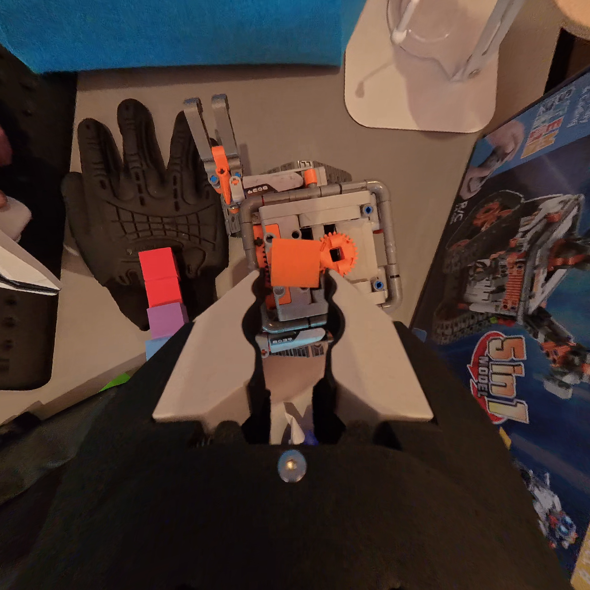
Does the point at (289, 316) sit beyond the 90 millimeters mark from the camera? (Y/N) Y
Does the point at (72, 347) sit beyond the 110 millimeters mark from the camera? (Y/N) Y
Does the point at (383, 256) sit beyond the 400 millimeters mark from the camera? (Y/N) N
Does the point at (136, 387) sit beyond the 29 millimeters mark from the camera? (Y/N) Y
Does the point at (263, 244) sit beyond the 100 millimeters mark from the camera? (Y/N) Y
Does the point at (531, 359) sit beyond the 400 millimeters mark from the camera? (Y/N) N
